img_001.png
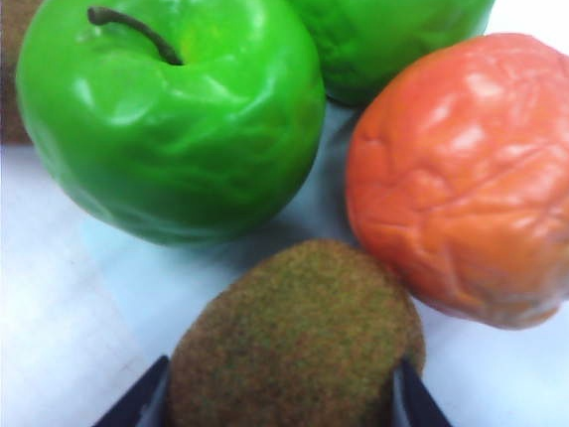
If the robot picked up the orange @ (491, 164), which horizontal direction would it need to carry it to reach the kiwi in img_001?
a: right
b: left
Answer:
b
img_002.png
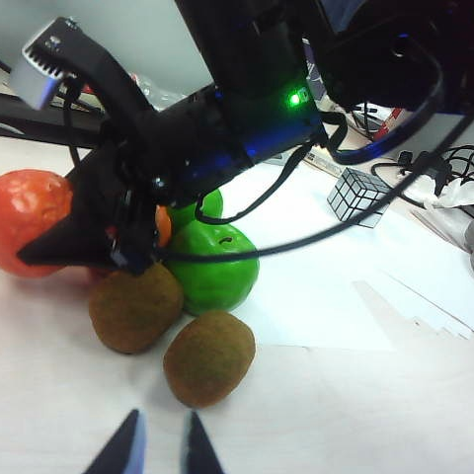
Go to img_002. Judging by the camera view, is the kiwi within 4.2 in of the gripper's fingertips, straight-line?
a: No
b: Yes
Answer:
a
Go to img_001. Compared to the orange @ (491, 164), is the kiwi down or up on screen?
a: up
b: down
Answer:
b
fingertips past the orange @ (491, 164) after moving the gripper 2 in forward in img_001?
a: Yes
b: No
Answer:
a
